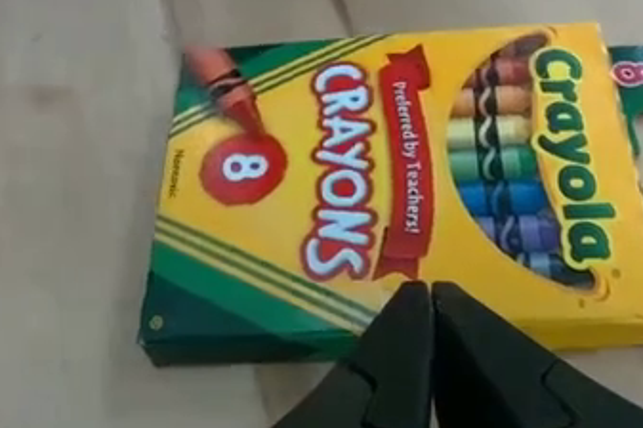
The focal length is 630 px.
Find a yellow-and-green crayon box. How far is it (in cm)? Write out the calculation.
Position in the image: (390, 159)
Edge pixels: (158, 207), (638, 183)
Size in the image = √((638 − 158)² + (207 − 183)²) = 481 px
Real size ≈ 9.5 cm
Depth = focal length × real size / size in the image = 630 × 9.5 / 481 = 12.4 cm
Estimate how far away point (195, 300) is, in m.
0.117
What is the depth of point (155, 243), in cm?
12.3
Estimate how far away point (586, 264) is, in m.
0.113
